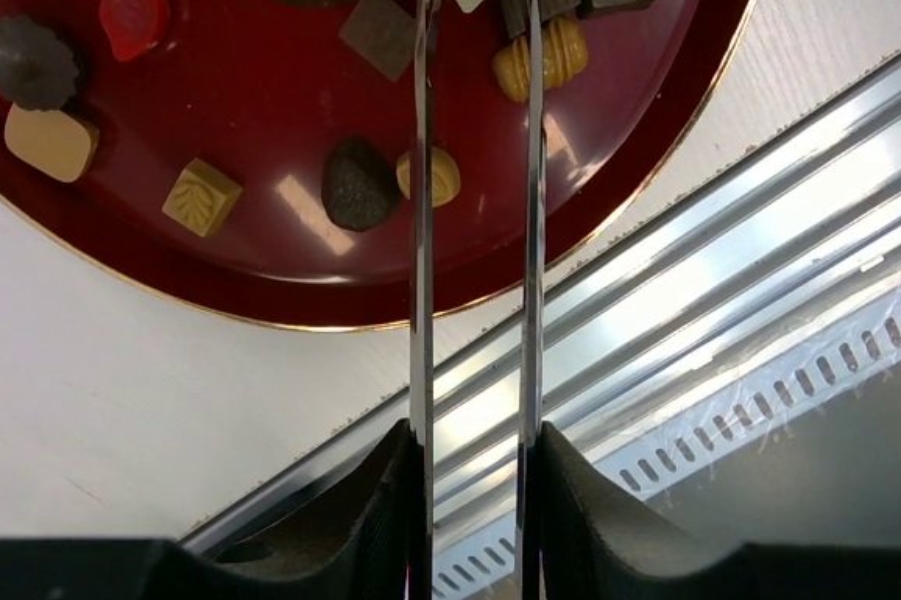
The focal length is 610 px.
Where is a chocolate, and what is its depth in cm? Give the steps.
Pixel: (35, 72)
Endpoints: (34, 22), (34, 109)
Size in pixels = 109 - 22 = 87 px
Physical size: about 2.7 cm
Distance from the camera = focal length * physical size / size in pixels = 610 * 2.7 / 87 = 18.9 cm
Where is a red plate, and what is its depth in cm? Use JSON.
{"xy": [253, 88], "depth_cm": 22.6}
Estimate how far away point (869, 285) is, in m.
0.27
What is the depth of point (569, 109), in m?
0.23
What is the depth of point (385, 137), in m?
0.23
